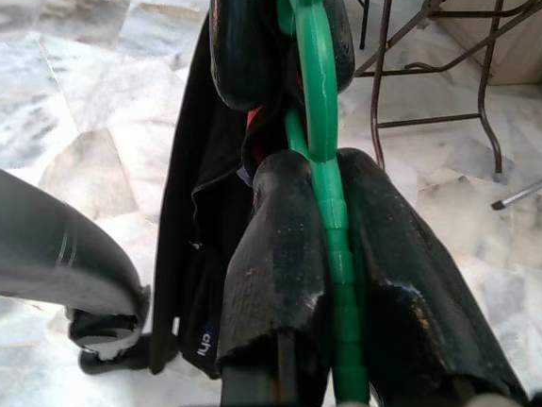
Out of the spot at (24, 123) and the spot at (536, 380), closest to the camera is the spot at (536, 380).
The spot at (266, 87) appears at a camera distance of 100 millimetres.
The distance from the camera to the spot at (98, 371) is 753 millimetres.
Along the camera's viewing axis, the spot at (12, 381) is 741 millimetres out.
